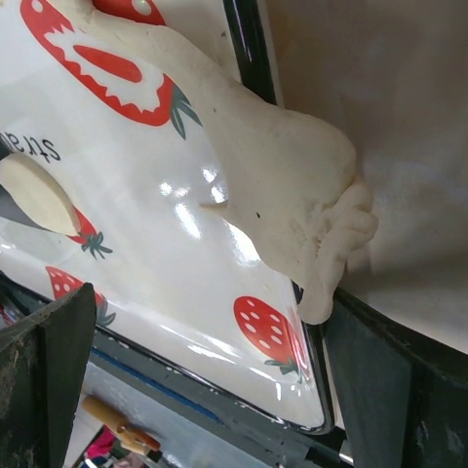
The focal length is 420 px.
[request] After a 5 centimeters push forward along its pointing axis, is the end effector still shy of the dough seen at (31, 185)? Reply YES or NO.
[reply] YES
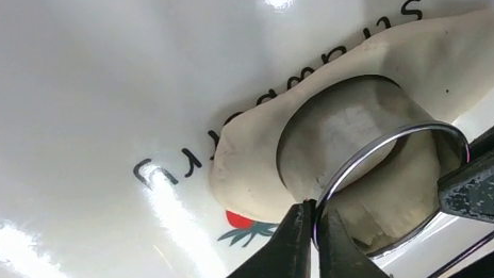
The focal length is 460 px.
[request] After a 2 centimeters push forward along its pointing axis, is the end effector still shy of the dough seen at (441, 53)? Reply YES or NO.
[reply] YES
